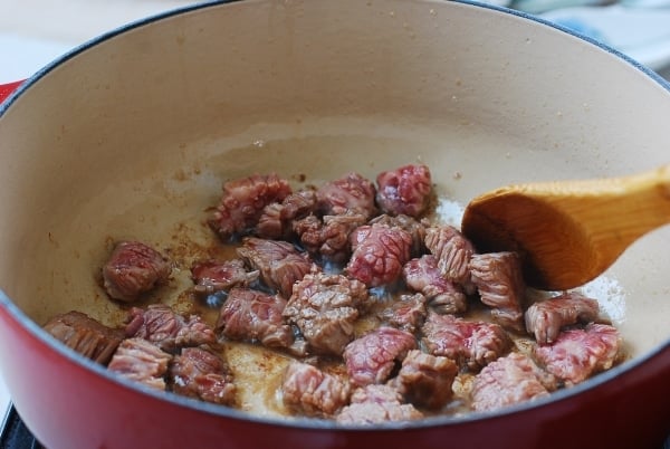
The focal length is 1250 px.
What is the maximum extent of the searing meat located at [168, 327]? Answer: about 3.5 cm
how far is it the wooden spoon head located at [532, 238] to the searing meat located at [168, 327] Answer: about 14.7 cm
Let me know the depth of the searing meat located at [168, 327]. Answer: about 47.9 cm
